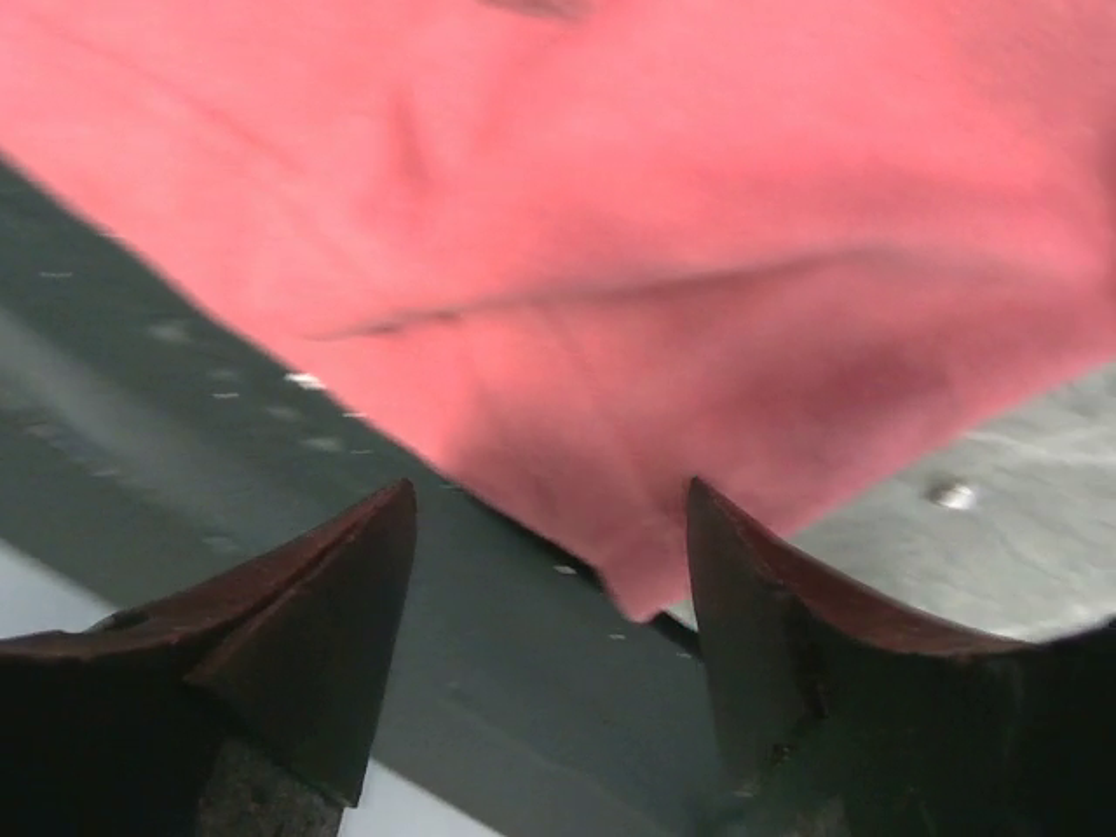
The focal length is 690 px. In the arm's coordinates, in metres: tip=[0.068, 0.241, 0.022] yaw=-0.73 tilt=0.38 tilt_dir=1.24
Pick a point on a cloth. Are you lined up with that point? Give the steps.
Cloth: pixel (611, 251)
Spot straight below the gripper: (559, 464)
Error right in the picture ~ 0.012 m
Error up in the picture ~ 0.054 m
Picture right, in the arm's axes = (cos(yaw), sin(yaw)) = (cos(-0.73), sin(-0.73)) = (0.745, -0.667)
Picture up, in the arm's axes = (-sin(yaw), cos(yaw)) = (0.667, 0.745)
Move = error right * picture right + error up * picture up = 0.012 * (0.745, -0.667) + 0.054 * (0.667, 0.745) = (0.045, 0.032) m
Goal = tip + move = (0.068, 0.241) + (0.045, 0.032) = (0.113, 0.273) m
Length of the move = sqrt(0.045**2 + 0.032**2) = 0.055 m
Lined up (within 0.02 m)? 0.055 >= 0.02, so no
